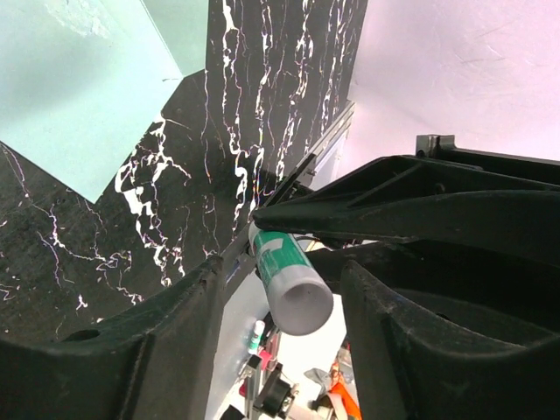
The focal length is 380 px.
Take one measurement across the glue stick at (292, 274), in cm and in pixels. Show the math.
Real span: about 1.7 cm
Edge pixels: (264, 283), (313, 268)
Span in pixels = sqrt((313 - 264)^2 + (283 - 268)^2) = 51 px
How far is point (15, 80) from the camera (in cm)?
17.1
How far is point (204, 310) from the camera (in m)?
0.10
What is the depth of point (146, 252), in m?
0.33
